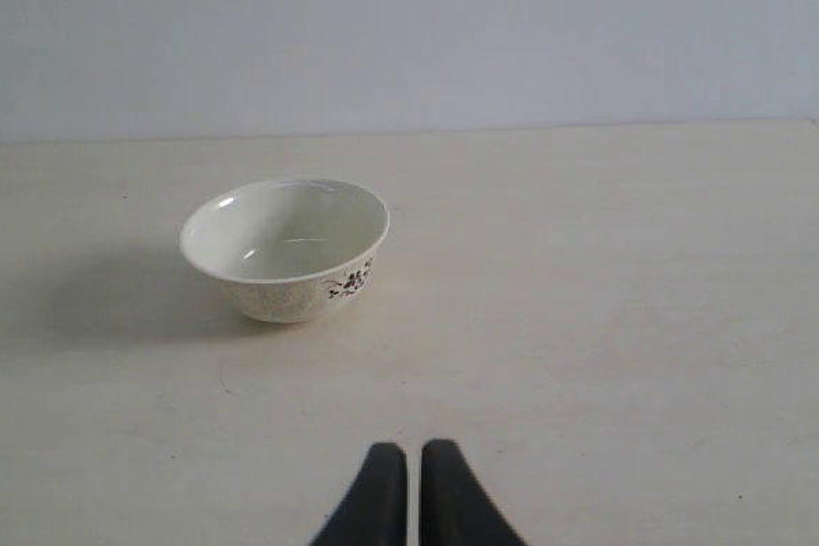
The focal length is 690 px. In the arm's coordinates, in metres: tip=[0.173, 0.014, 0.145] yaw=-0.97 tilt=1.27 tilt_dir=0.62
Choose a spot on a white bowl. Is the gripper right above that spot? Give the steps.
White bowl: pixel (288, 247)
Going straight down, the gripper lands: below the picture
Error right in the picture ≈ -0.090 m
Error up in the picture ≈ 0.323 m
Picture right, in the arm's axes = (cos(yaw), sin(yaw)) = (cos(-0.97), sin(-0.97)) = (0.565, -0.825)
Picture up, in the arm's axes = (-sin(yaw), cos(yaw)) = (0.825, 0.565)
Move = error right × picture right + error up × picture up = -0.090 × (0.565, -0.825) + 0.323 × (0.825, 0.565) = (0.216, 0.257) m
New position = tip + move = (0.173, 0.014) + (0.216, 0.257) = (0.389, 0.271) m
Length of the move = √(0.216² + 0.257²) = 0.336 m
Lined up (within 0.02 m)? 0.336 ≥ 0.02, so no
